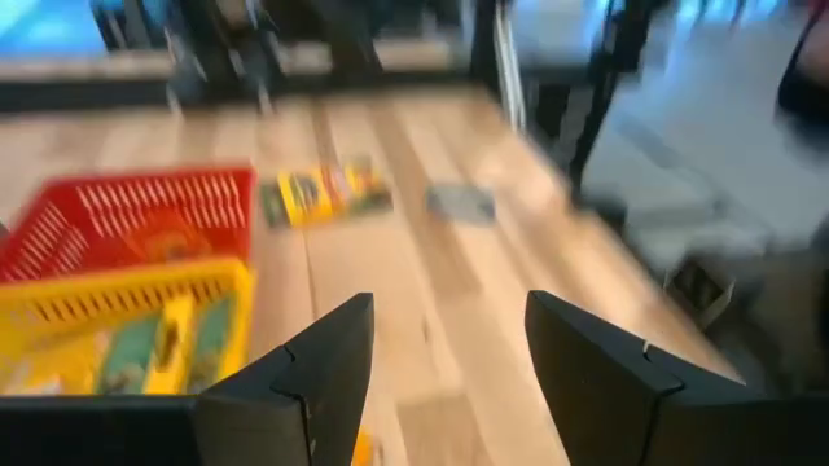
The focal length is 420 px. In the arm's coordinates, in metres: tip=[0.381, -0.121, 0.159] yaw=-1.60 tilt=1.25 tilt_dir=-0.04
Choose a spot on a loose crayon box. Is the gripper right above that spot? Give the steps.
Loose crayon box: pixel (325, 194)
Spot straight below the gripper: below the image
Offset right in the image ≈ -0.093 m
Offset up in the image ≈ 0.263 m
Image right, in the arm's axes = (cos(yaw), sin(yaw)) = (cos(-1.60), sin(-1.60)) = (-0.029, -1.000)
Image up, in the arm's axes = (-sin(yaw), cos(yaw)) = (1.000, -0.029)
Move = offset right * image right + offset up * image up = -0.093 * (-0.029, -1.000) + 0.263 * (1.000, -0.029) = (0.266, 0.085) m
Target = tip + move = (0.381, -0.121) + (0.266, 0.085) = (0.647, -0.036) m
Length of the move = sqrt(0.266^2 + 0.085^2) = 0.279 m
Lined up (within 0.02 m)? 0.279 >= 0.02, so no
